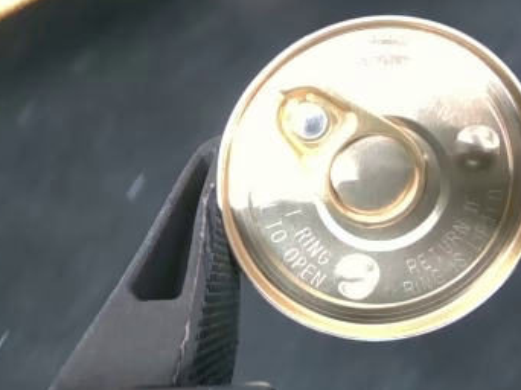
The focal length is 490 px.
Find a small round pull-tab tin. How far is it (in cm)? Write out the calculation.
Location: (381, 160)
Edge pixels: (382, 17), (382, 338)
Apparent size = 338 - 17 = 321 px
True size ≈ 6.4 cm
Depth = focal length * true size / apparent size = 490 * 6.4 / 321 = 9.8 cm
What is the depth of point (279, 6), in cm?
18.9
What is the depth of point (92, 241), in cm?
18.0
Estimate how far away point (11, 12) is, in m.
0.172
